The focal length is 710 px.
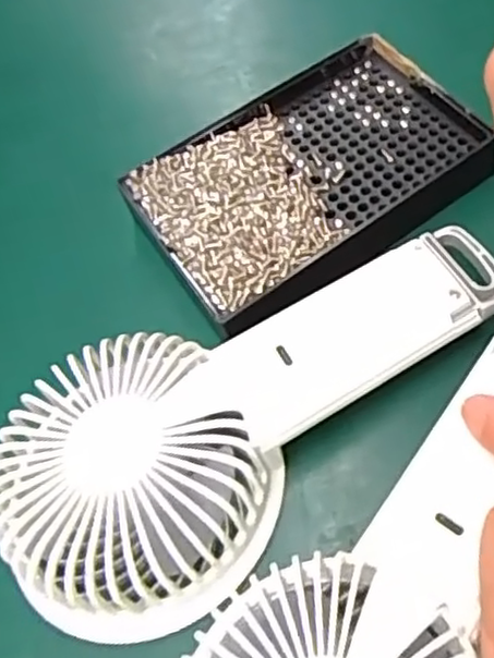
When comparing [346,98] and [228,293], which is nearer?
[228,293]

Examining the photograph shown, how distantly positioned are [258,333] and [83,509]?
74 millimetres

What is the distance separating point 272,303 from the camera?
0.866ft

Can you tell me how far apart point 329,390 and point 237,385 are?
3.0 cm

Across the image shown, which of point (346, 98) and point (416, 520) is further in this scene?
point (346, 98)

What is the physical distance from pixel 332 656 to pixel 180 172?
0.19 m

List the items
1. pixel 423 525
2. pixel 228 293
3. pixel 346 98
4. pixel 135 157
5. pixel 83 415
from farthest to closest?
pixel 135 157
pixel 346 98
pixel 228 293
pixel 83 415
pixel 423 525

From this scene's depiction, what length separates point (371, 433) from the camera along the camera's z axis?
0.26 meters

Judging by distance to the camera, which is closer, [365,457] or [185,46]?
[365,457]

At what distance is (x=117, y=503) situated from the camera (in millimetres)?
225

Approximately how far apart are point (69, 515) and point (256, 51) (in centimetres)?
24.4

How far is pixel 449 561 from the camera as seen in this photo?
0.661 ft

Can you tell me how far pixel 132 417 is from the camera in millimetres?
232

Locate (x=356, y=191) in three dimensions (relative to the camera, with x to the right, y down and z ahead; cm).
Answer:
(4.5, -5.7, 28.8)

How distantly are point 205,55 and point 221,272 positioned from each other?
0.15 meters

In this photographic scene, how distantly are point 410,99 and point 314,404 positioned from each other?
5.95 inches

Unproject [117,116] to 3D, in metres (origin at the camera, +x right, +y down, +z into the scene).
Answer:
(-0.065, -0.109, 0.361)

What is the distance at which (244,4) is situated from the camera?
0.38 m

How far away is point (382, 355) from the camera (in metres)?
0.24

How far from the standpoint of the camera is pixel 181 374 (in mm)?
238

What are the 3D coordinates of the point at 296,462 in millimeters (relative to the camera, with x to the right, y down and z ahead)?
(18, 44, 256)

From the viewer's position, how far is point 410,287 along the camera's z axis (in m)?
0.25

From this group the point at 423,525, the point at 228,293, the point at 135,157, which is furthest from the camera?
the point at 135,157
